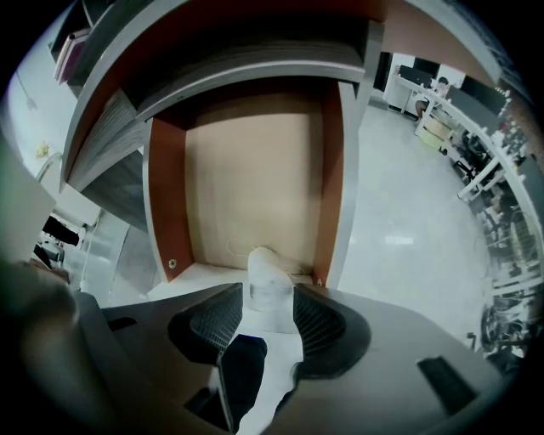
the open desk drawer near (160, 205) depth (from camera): 12 cm
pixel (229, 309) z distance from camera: 8 cm
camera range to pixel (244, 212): 15 cm
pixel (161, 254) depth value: 12 cm
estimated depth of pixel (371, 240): 21 cm
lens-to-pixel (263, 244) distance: 15 cm
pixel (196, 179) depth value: 15 cm
